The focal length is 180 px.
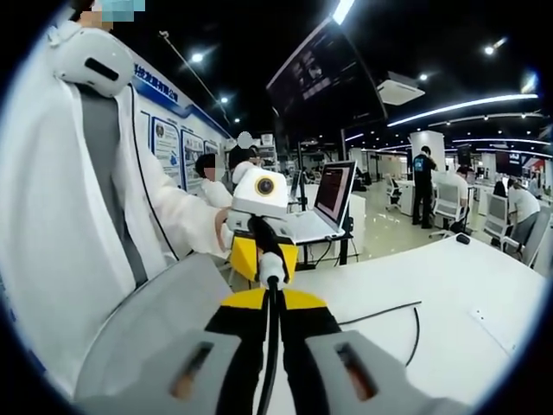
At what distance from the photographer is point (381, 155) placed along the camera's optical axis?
4.80 meters

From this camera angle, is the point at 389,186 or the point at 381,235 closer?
the point at 381,235

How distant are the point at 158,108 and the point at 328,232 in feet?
7.77

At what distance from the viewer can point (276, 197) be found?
0.843 feet

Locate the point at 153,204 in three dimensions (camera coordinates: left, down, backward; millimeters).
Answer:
(239, -7, -293)

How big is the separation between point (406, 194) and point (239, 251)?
4.28 m

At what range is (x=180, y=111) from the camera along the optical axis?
2.13 metres

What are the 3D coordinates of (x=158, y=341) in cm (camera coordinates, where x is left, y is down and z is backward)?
(16.7, 19.0, -16.2)

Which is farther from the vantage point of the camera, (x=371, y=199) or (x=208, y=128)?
(x=371, y=199)

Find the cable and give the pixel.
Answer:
[270, 345]

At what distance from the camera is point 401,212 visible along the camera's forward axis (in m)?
3.64

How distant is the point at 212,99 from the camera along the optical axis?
3041 mm

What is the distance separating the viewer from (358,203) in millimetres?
1960

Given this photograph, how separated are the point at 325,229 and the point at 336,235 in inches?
2.49

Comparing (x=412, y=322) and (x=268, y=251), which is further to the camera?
(x=412, y=322)

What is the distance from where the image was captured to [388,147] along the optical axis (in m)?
4.70

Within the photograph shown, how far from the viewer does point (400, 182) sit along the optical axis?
348.9cm

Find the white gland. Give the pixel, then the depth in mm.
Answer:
(270, 266), 151 mm

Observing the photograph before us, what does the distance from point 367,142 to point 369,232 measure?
3377 millimetres
